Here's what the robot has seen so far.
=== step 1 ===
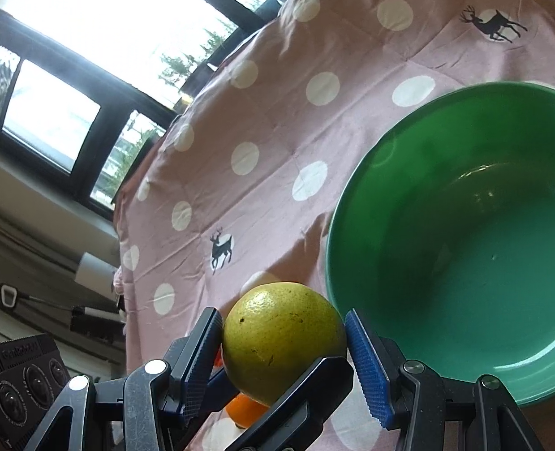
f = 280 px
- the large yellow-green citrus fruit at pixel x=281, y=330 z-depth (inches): 4
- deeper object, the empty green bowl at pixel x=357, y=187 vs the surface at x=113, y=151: surface at x=113, y=151
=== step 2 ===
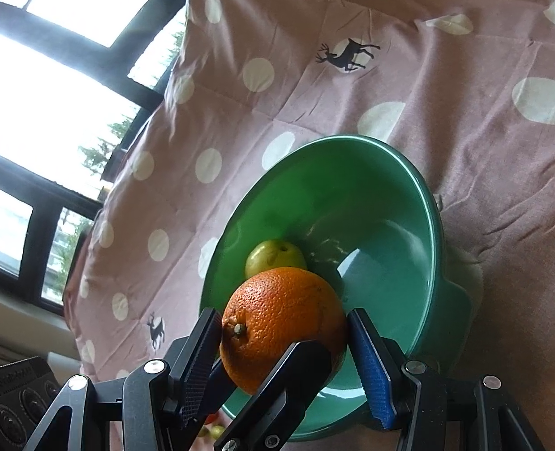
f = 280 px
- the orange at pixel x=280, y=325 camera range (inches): 4
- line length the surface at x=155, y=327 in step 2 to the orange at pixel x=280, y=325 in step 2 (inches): 19
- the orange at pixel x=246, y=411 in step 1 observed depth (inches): 8
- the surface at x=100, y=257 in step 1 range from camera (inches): 51
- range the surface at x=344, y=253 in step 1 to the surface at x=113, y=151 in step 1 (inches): 56
